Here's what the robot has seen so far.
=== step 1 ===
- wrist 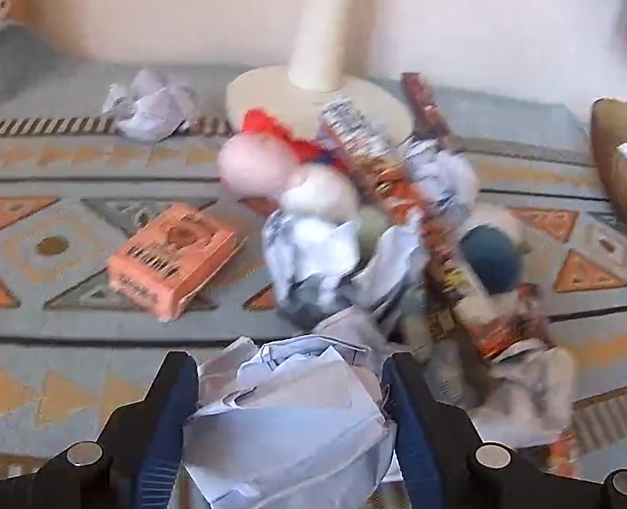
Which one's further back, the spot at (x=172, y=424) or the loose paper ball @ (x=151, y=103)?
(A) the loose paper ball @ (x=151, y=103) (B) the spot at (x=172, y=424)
(A) the loose paper ball @ (x=151, y=103)
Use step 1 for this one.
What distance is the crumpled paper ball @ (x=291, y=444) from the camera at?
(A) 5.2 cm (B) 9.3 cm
(B) 9.3 cm
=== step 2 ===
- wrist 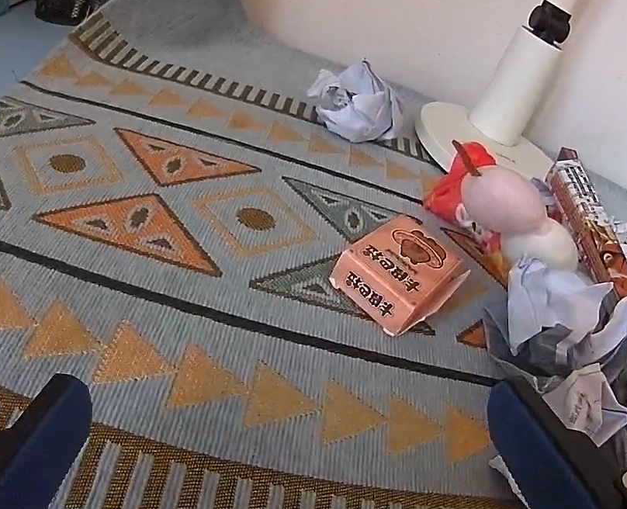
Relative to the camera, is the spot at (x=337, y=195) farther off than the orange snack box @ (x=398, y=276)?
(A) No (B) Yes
(B) Yes
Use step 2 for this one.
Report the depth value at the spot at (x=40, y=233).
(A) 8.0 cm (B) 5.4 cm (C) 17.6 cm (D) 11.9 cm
(C) 17.6 cm
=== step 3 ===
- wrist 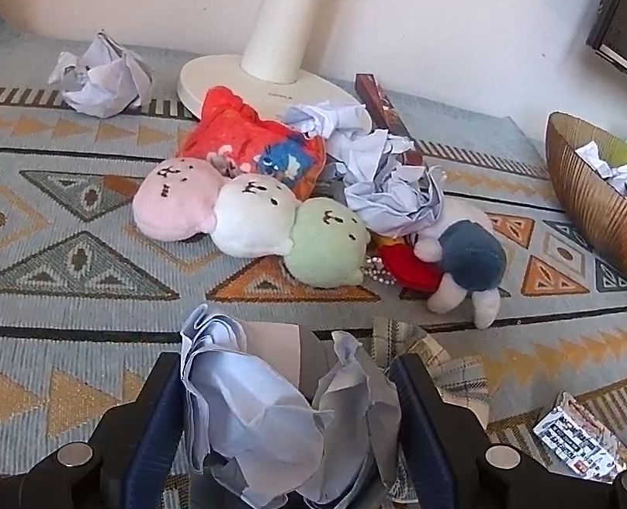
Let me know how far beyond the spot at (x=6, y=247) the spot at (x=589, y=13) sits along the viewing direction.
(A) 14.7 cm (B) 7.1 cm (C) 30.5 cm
(C) 30.5 cm
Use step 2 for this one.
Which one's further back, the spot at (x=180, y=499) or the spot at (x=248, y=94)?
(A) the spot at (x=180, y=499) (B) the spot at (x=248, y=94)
(B) the spot at (x=248, y=94)
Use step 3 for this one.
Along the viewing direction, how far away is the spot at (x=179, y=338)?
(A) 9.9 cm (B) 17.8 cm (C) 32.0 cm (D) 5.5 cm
(B) 17.8 cm
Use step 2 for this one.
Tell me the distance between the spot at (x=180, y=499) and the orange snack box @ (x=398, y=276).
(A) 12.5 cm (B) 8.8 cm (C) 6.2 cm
(A) 12.5 cm
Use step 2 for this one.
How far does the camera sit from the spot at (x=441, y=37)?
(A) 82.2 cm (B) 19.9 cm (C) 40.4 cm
(C) 40.4 cm
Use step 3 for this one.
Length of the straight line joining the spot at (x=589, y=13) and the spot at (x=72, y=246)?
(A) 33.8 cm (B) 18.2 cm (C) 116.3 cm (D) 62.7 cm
(D) 62.7 cm
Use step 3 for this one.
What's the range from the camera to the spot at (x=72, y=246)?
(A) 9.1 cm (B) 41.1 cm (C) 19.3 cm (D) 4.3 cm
(C) 19.3 cm
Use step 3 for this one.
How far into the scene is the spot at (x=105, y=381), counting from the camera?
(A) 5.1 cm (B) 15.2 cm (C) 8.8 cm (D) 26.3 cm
(B) 15.2 cm
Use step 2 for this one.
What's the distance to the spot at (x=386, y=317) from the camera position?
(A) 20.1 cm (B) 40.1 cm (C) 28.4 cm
(A) 20.1 cm
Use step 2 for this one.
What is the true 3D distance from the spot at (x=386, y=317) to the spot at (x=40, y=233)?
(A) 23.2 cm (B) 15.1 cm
(B) 15.1 cm
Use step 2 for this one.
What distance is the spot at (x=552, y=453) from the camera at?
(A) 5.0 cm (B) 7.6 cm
(B) 7.6 cm
